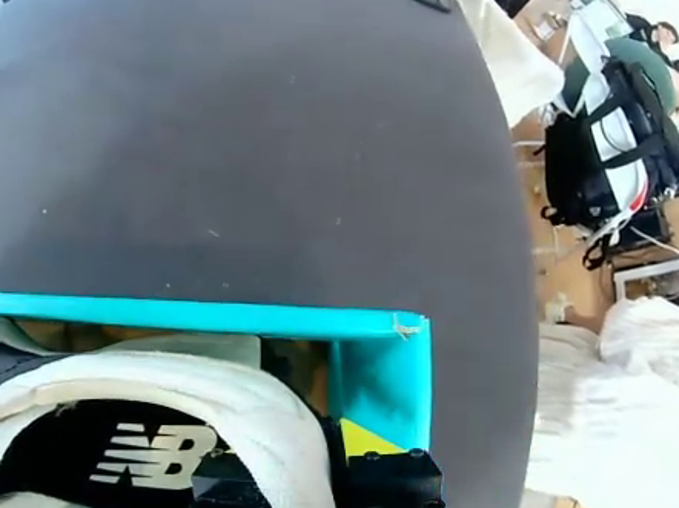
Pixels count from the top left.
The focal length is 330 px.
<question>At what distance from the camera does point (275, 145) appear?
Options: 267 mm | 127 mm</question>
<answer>267 mm</answer>
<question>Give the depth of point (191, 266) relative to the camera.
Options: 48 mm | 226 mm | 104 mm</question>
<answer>226 mm</answer>
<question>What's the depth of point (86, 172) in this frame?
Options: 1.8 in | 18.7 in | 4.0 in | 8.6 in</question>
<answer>8.6 in</answer>
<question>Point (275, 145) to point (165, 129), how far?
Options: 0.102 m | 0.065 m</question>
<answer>0.102 m</answer>
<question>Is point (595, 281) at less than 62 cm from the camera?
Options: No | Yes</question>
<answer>No</answer>
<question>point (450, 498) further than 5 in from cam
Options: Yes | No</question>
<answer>Yes</answer>
